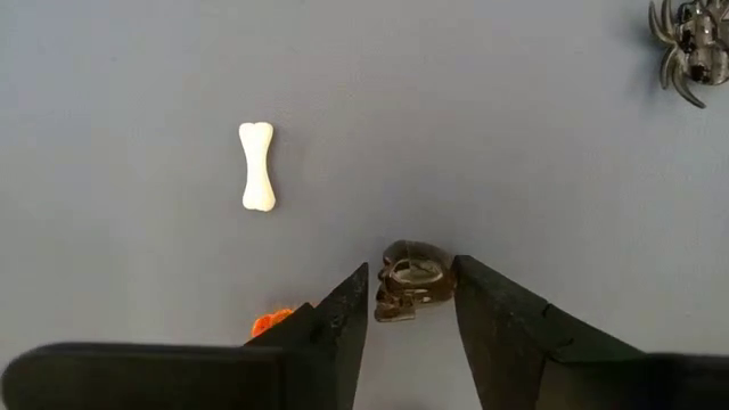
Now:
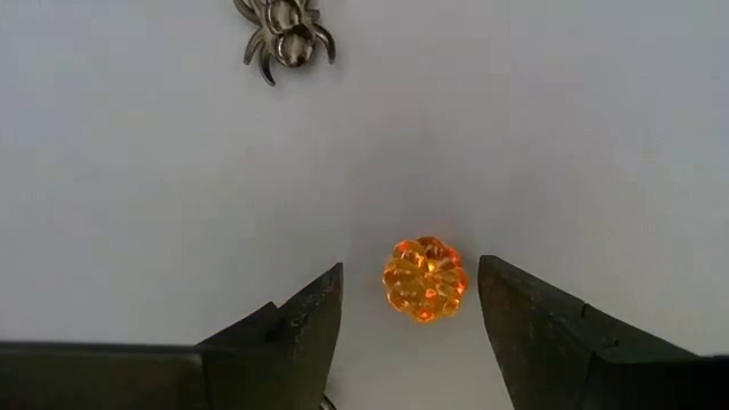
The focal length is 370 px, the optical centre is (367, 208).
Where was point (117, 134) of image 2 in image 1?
[509, 178]
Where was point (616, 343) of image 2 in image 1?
on the gripper
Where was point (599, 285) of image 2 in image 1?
out of view
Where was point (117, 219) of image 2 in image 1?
[510, 262]
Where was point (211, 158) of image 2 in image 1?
[607, 189]
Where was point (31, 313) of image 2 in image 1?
[424, 364]
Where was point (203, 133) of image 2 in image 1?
[598, 165]
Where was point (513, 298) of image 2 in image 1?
on the gripper
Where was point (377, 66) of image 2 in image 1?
out of view
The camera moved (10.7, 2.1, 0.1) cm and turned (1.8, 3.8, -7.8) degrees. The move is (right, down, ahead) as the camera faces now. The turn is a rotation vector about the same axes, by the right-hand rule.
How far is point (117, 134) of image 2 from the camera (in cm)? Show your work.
Match in image 1: (509, 178)
Lens distortion: small
Corrected for the turn = (509, 178) rotated by (-1.8, -3.8, 7.8) degrees = (483, 208)
Parallax in x = 483 - 117 = 366 px
Pixels from centre = 483 - 367 = 116 px
Depth = (focal length * move right - pixels from centre * move ahead) / parallax = (370 * 10.7 - 116 * 0.1) / 366 = (3959 - 11.6) / 366 = 3947.4 / 366 = 10.8 cm
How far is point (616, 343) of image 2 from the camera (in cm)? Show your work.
Match in image 1: it moves with the camera, so can't triangulate
Depth ~ 5.9 cm
